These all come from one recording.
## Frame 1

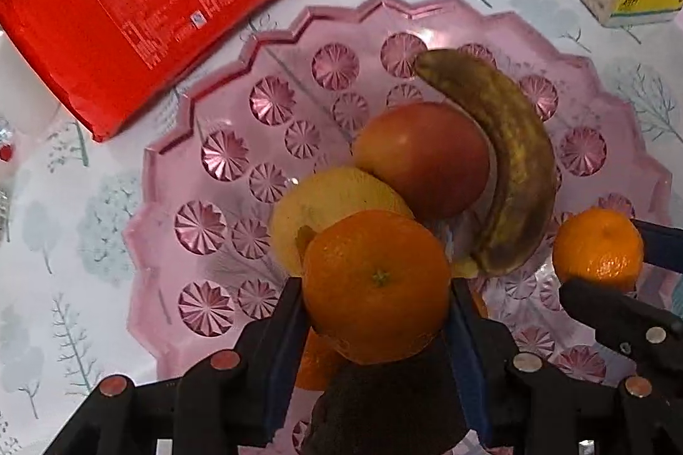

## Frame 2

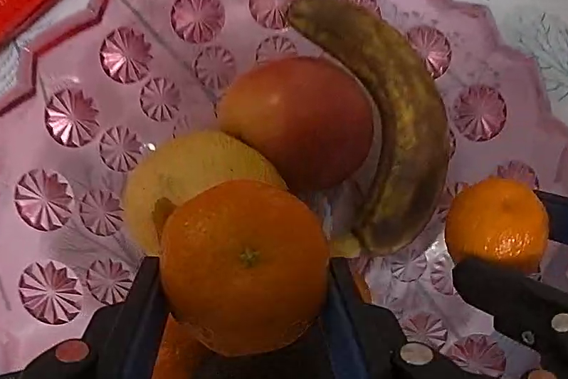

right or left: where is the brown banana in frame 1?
right
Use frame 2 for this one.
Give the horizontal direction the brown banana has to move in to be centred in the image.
left
